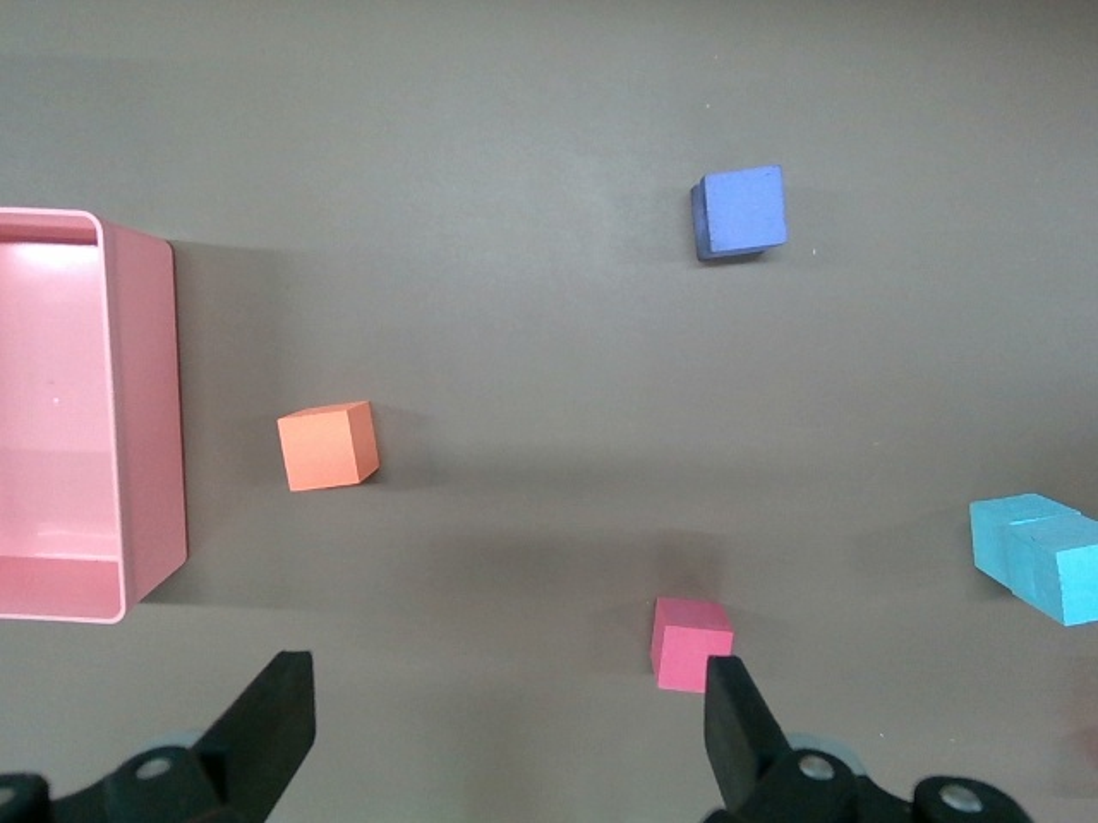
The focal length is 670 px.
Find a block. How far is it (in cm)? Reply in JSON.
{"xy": [330, 444], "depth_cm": 54.3}
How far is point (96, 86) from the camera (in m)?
0.56
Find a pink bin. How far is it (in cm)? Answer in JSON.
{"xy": [93, 523], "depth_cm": 62.5}
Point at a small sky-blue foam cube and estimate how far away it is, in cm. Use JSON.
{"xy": [738, 204], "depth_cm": 50.5}
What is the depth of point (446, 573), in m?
0.62
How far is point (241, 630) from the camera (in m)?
0.64
